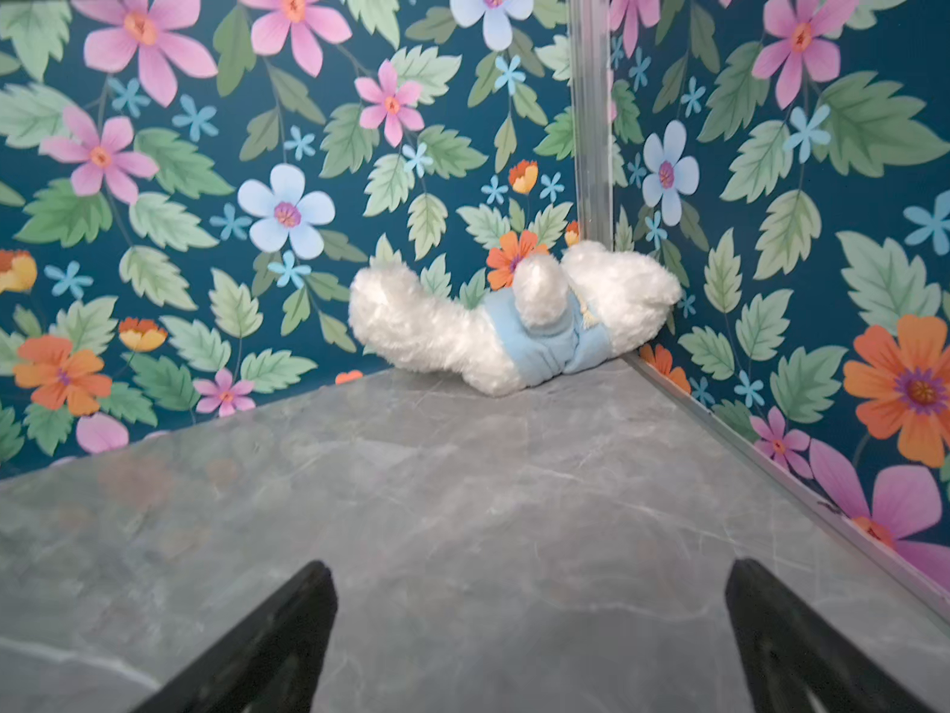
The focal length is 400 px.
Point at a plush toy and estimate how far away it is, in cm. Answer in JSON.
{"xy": [581, 310], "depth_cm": 36.8}
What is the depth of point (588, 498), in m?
0.289
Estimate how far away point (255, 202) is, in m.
0.403
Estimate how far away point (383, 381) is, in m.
0.470
